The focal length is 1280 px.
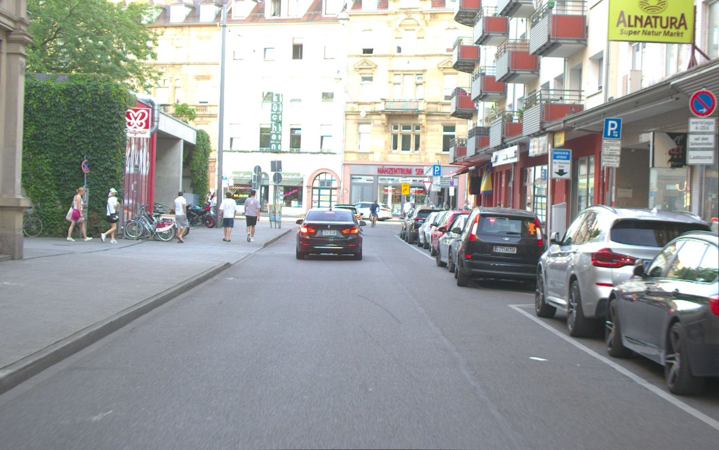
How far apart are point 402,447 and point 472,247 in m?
17.3

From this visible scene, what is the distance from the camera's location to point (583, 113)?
37.0 m

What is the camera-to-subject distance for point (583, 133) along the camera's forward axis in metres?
40.3

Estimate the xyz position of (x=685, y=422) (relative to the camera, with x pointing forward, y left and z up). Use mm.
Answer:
(9838, -2516, -1537)

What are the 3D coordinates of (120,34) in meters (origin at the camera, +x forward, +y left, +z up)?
(64.71, 11.95, 9.30)

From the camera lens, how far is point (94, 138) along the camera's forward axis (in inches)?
1707

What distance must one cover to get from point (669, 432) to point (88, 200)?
1333 inches

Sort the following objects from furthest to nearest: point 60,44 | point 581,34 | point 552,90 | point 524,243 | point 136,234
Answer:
point 60,44, point 552,90, point 136,234, point 581,34, point 524,243

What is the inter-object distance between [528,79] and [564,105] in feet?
38.5

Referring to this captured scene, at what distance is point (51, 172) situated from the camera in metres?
43.4

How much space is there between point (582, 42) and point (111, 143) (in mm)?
15967

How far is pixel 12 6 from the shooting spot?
24519 mm

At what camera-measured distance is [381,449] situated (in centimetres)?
813

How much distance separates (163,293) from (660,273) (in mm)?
9436

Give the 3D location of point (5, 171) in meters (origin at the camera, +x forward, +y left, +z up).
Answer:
(25.44, 6.97, 0.96)

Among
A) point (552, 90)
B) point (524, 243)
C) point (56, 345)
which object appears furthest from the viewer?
point (552, 90)

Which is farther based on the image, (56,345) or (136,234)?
(136,234)

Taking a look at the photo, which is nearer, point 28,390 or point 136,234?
point 28,390

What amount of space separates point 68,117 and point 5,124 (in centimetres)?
1824

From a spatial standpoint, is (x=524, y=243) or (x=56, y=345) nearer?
(x=56, y=345)

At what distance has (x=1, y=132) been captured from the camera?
1000 inches

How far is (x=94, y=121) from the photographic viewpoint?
43343 mm

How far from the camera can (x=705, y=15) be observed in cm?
2418
